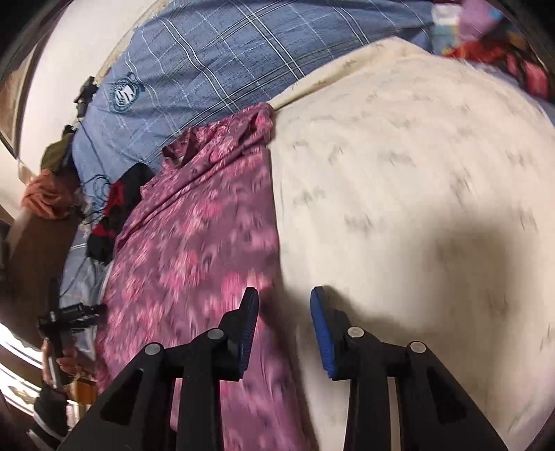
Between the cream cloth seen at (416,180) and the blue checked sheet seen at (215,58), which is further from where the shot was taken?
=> blue checked sheet
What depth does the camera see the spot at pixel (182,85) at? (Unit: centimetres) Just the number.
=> 35.0
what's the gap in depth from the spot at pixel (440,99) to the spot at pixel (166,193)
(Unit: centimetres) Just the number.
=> 19.5
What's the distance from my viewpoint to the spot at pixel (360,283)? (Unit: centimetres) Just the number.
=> 11.7
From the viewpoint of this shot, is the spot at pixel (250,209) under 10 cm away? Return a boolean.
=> false
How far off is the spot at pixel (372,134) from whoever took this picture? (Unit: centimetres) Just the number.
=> 16.4
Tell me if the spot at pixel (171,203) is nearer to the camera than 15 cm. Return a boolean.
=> false
